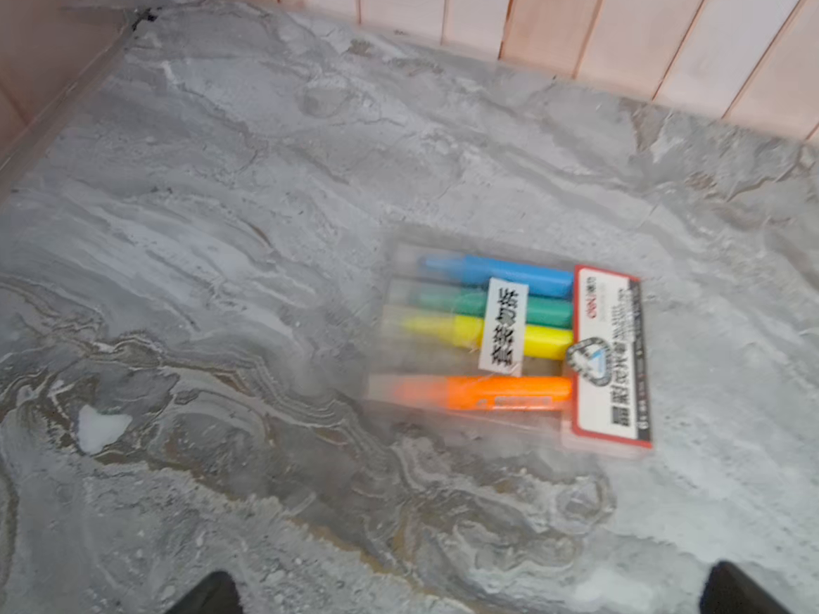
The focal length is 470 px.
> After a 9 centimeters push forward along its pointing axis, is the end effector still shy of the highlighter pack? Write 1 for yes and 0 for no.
1
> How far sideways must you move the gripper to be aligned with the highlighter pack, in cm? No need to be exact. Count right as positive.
2
